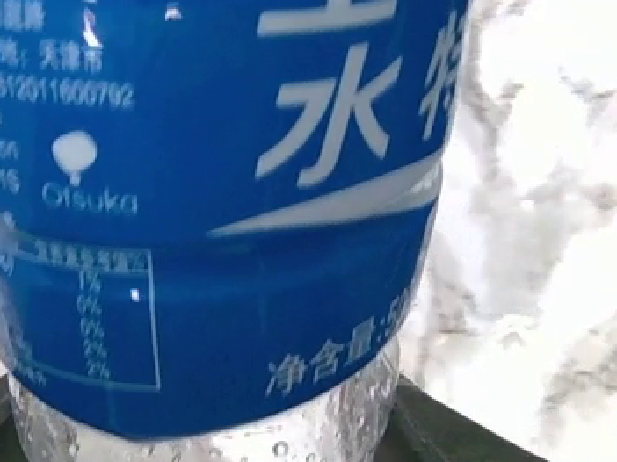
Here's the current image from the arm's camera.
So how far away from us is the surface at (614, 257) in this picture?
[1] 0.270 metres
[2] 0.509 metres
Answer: 1
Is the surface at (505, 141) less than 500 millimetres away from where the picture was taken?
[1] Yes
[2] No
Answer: 1
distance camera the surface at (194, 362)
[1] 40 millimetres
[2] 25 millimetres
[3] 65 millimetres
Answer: 3
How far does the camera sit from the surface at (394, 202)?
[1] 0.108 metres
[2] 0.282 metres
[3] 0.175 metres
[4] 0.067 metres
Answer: 4
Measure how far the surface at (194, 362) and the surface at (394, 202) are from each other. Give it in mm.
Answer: 24 millimetres
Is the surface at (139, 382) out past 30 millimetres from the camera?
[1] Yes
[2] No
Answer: 1
